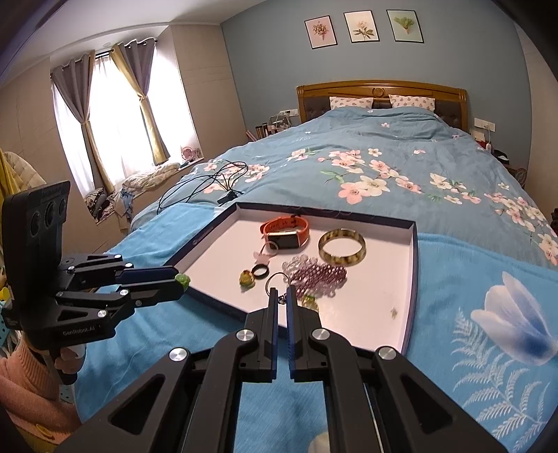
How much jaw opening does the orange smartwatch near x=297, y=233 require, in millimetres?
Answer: 62 millimetres
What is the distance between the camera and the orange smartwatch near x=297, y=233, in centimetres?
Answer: 27.8 centimetres
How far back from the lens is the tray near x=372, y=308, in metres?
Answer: 0.193 metres
